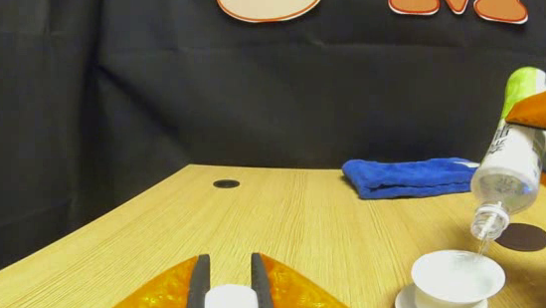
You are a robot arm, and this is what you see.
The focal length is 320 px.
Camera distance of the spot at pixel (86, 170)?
The camera is 28.9 inches from the spot at pixel (86, 170).

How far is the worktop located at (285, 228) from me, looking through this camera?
That's 18.9 inches.

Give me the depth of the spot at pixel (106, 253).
I'd estimate 13.9 inches.

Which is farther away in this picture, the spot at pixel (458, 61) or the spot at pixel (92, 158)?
The spot at pixel (92, 158), I'd say.

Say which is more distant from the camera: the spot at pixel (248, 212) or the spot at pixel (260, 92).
I'd go with the spot at pixel (260, 92).

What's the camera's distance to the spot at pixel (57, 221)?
Looks like 24.2 inches.

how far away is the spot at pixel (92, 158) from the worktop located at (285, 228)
23.2 inches

